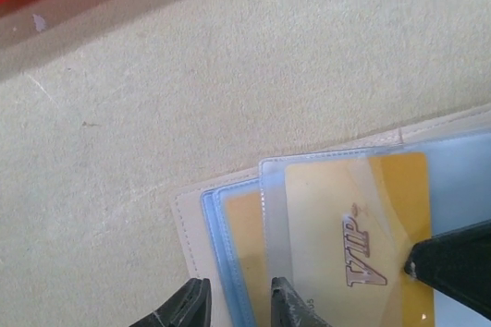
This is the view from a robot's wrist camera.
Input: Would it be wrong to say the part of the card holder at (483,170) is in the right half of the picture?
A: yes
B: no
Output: B
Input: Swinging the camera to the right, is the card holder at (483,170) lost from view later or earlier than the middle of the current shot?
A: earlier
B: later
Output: B
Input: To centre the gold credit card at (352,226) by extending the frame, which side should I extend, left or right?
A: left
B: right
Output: B
